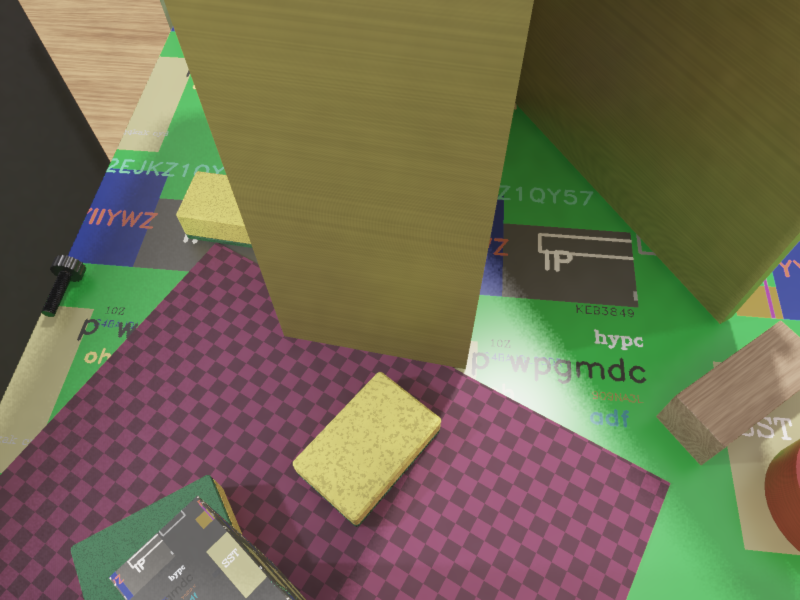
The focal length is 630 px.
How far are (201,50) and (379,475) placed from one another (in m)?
0.319

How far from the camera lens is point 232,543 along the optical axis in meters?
0.294

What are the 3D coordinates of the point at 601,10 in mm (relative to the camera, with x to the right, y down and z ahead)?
(173, -248, 540)

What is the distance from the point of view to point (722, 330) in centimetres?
57.4

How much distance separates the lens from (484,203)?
0.365 m

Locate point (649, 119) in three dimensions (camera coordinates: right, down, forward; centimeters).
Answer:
(21.5, -15.6, 54.3)

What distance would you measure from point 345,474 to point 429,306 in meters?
0.144

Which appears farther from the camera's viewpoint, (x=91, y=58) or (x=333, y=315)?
(x=91, y=58)

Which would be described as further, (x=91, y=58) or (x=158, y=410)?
(x=91, y=58)

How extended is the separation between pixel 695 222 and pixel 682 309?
0.086 m

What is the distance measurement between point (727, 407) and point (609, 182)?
251 millimetres

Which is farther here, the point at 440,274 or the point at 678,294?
the point at 678,294

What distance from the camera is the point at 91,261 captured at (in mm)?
622

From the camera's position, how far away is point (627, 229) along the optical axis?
2.082 feet

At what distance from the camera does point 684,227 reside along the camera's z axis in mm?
560

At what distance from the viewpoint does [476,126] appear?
12.47 inches

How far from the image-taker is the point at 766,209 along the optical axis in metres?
0.473
